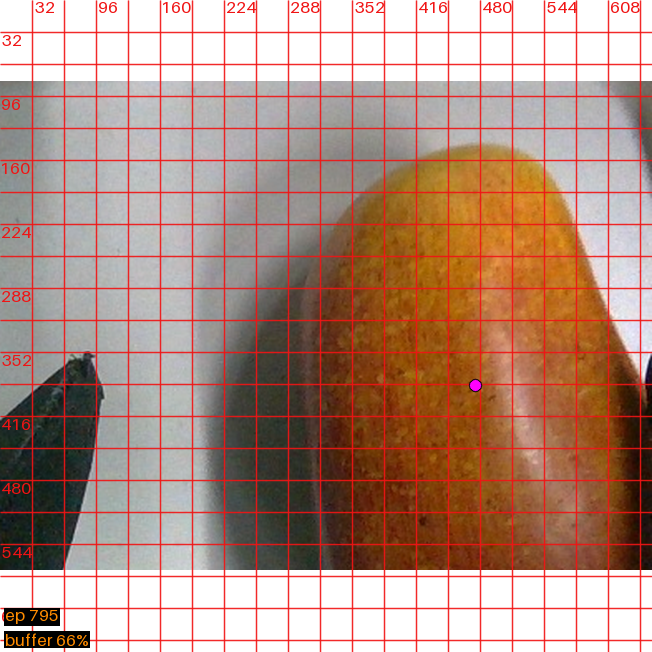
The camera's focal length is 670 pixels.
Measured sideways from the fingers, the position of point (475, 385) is 14 millimeters to the right.
